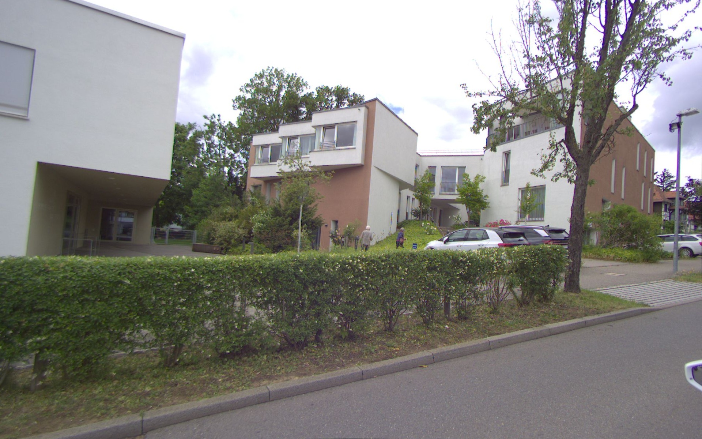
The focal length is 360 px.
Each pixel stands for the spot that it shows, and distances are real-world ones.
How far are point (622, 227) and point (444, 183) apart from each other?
18.5 metres

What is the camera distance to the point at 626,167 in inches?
1230

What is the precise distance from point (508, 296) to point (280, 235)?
13440 mm

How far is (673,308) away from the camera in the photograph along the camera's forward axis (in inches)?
285

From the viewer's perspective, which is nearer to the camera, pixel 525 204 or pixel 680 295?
pixel 680 295

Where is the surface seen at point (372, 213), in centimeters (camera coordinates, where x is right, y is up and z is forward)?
(122, 53, 2306)

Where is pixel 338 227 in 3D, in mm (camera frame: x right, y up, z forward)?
(-1034, -336, 23900)

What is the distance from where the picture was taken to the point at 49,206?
1247cm

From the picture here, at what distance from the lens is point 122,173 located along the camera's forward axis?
11.9 metres

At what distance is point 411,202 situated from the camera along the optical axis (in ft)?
114

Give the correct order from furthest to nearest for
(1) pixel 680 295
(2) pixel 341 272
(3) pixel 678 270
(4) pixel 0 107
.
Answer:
(3) pixel 678 270 → (4) pixel 0 107 → (1) pixel 680 295 → (2) pixel 341 272

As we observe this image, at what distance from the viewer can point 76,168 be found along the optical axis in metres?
11.5

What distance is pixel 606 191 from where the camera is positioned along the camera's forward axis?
88.6 feet

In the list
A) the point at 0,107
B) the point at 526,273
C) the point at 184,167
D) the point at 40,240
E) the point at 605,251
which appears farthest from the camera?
the point at 184,167

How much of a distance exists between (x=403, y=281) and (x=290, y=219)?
602 inches

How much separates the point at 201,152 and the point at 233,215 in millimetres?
18837

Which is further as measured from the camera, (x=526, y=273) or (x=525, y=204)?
(x=525, y=204)

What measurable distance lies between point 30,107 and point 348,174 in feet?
52.8

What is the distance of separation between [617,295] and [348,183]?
17.3 metres

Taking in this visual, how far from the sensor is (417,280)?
5.31m

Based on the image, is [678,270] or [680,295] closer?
[680,295]

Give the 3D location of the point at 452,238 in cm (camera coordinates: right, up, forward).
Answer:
(377, -60, 1371)

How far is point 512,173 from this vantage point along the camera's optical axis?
26.9 m
